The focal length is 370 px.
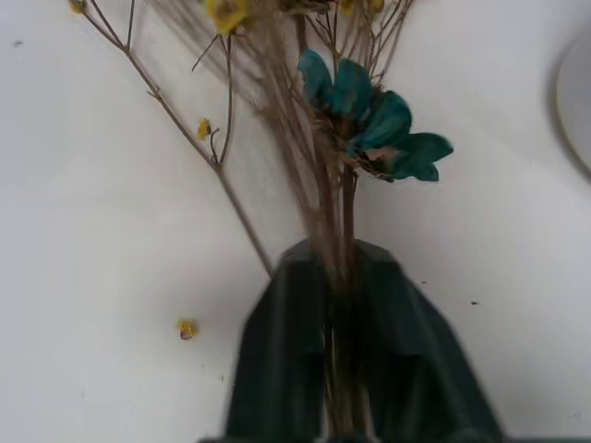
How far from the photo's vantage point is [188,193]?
0.12 metres

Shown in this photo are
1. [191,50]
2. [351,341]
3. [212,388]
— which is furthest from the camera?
[191,50]

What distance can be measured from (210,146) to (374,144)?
62mm

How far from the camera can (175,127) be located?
5.11 inches

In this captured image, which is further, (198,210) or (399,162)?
(198,210)

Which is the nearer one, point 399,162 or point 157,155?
point 399,162

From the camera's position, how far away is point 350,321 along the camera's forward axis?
0.08 m

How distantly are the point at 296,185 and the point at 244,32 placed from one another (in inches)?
2.19

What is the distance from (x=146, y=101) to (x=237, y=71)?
36 mm

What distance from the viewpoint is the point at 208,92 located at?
0.13m

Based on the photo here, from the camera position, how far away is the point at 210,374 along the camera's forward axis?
107mm

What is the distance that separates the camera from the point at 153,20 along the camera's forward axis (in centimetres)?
13.9

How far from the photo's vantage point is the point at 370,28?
0.399 ft

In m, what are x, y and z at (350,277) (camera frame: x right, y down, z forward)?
(0.013, 0.013, 0.086)

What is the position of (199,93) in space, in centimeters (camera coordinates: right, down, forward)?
(-3.5, -4.7, 13.2)

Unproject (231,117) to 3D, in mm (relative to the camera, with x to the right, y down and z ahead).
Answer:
(-23, -37, 129)

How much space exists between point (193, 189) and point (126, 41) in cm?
6.8

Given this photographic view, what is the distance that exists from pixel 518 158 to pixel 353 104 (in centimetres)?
8.0

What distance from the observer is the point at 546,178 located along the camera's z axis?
0.13 metres

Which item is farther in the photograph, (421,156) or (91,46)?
(91,46)

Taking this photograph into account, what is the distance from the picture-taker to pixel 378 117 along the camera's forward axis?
90 mm

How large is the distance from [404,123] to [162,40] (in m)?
0.10

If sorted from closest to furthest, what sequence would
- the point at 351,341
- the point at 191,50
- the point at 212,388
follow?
1. the point at 351,341
2. the point at 212,388
3. the point at 191,50
